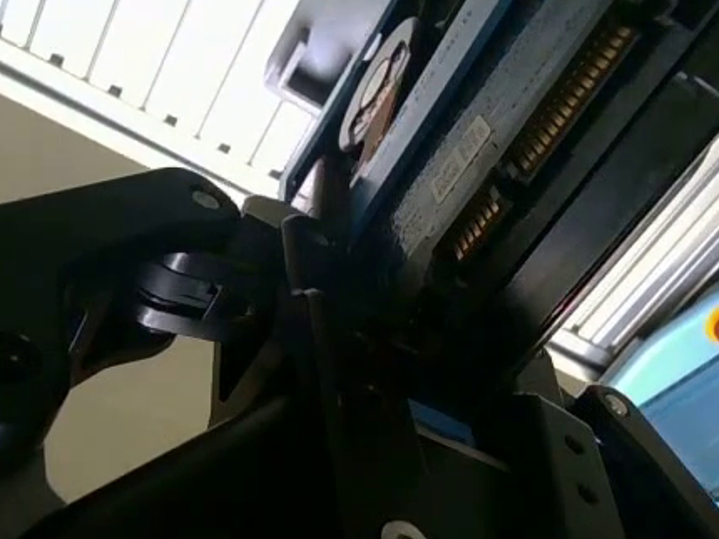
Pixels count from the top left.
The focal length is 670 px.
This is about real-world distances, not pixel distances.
Input: Tell me the distance between pixel (x=420, y=220) and pixel (x=152, y=94).
Output: Around 0.367 m, point to point.
Input: Which sits further from the lens, pixel (x=420, y=220) or pixel (x=378, y=365)?
Output: Pixel (x=420, y=220) is farther.
Input: what is distance of pixel (x=599, y=526) to the camera
Output: That's 0.085 m.
